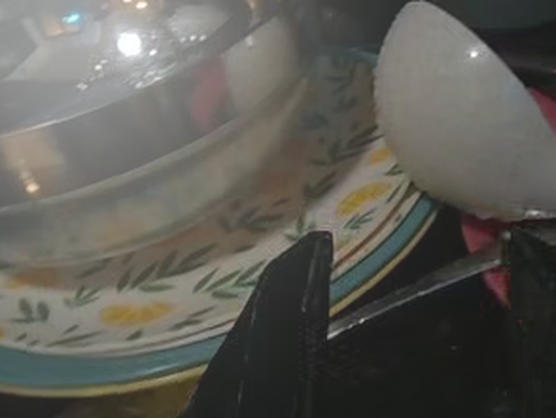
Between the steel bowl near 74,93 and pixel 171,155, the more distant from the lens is the steel bowl near 74,93.
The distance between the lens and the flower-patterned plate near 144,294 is 0.255 m.
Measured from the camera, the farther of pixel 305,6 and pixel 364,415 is pixel 305,6.
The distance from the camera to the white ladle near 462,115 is 0.207 m.
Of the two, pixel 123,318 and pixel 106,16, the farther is pixel 106,16.
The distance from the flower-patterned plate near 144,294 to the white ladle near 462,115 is 0.120 m.
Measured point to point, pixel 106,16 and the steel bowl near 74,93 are 0.037 m apart.
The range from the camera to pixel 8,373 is 0.236 m.
